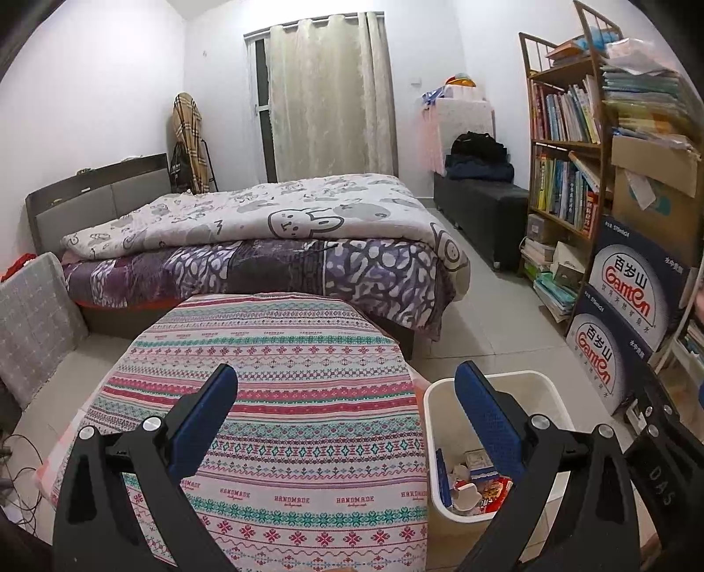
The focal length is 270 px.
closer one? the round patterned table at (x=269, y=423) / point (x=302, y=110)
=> round patterned table at (x=269, y=423)
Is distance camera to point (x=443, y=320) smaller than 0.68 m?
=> no
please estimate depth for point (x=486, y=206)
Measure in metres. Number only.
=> 1.19
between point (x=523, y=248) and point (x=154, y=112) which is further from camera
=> point (x=154, y=112)
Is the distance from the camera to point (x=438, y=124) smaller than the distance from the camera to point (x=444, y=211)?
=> yes
